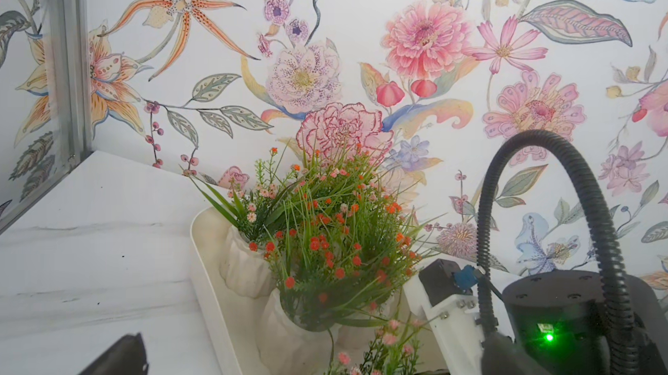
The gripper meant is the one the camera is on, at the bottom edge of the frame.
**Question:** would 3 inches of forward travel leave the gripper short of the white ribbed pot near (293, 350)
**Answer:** yes

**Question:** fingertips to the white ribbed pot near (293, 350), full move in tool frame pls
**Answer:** left by 0.023 metres / down by 0.253 metres / forward by 0.184 metres

